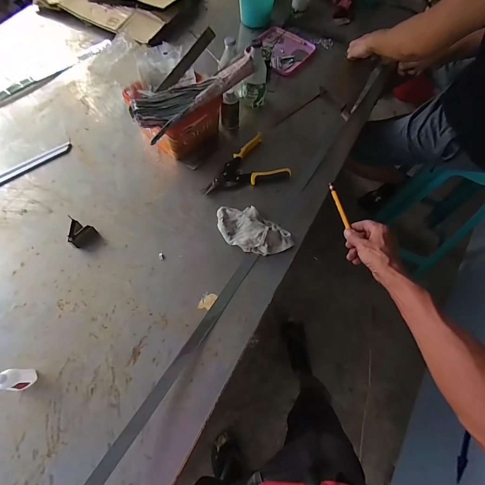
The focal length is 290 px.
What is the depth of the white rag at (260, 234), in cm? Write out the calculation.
Edges: (219, 208), (281, 252)
Real size ≈ 17.5 cm
Apparent size = √((281 − 219)² + (252 − 208)²) = 76 px
Distance = focal length × real size ÷ apparent size = 290 × 17.5 ÷ 76 = 66.8 cm
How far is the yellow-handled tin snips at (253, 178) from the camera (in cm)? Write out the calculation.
Edges: (204, 192), (291, 170)
Real size ≈ 23.1 cm
Apparent size = √((291 − 204)² + (192 − 170)²) = 90 px
Distance = focal length × real size ÷ apparent size = 290 × 23.1 ÷ 90 = 74.4 cm
